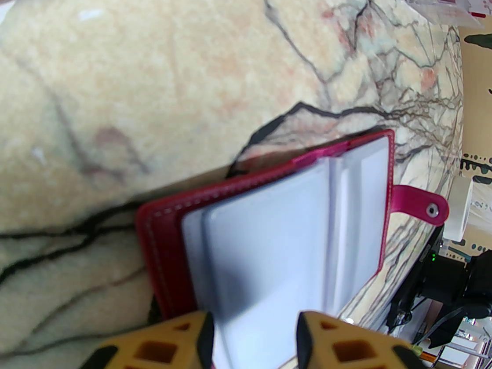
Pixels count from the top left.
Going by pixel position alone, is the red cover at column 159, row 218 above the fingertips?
Yes.
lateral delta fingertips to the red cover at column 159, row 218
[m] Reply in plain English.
To be in line with the red cover, the fingertips should slide 0.020 metres left.
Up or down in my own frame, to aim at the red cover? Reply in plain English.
In the camera picture, the jaws need to travel toward the red cover by going up.
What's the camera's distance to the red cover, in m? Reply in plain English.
The estimated depth of the red cover from the camera is 0.074 metres.
